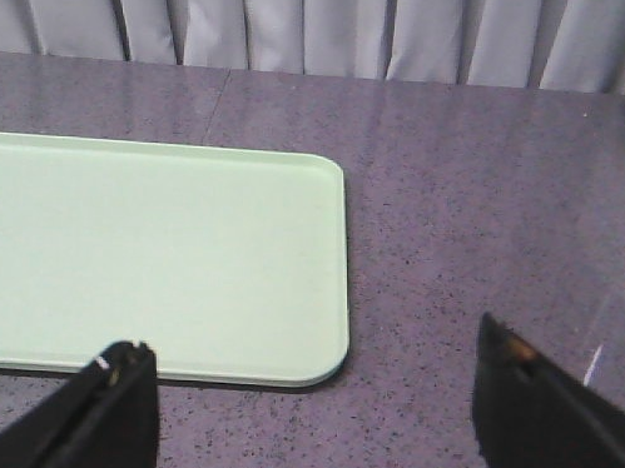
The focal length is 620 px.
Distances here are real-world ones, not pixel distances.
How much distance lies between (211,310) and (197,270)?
0.138 feet

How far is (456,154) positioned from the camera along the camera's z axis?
611 millimetres

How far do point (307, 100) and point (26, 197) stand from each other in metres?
0.320

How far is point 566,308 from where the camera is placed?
1.438 feet

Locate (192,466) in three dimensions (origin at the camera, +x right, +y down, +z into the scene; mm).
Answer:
(-62, 120, 323)

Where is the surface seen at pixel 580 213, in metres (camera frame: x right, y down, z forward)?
(0.230, -0.018, 0.539)

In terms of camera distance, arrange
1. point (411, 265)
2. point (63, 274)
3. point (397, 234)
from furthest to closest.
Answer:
1. point (397, 234)
2. point (411, 265)
3. point (63, 274)

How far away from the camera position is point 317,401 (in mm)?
361

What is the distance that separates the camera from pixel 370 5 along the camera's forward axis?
697 millimetres

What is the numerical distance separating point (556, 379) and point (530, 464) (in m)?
0.013

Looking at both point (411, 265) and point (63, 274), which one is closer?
point (63, 274)

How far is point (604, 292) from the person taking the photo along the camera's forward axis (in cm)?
45.6

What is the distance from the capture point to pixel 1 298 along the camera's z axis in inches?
15.82

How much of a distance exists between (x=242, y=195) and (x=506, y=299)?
0.226 meters

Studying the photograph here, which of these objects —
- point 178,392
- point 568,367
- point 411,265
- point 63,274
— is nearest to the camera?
point 178,392

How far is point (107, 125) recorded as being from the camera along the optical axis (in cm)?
61.2

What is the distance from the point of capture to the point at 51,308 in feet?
1.306

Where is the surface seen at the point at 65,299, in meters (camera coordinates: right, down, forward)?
(-0.162, 0.043, 0.405)

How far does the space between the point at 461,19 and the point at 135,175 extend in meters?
0.416

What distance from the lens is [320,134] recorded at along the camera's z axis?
0.627 meters

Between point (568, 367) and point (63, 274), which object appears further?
point (63, 274)

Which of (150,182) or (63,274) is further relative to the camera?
(150,182)

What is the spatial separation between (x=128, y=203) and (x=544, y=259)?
33.1 cm
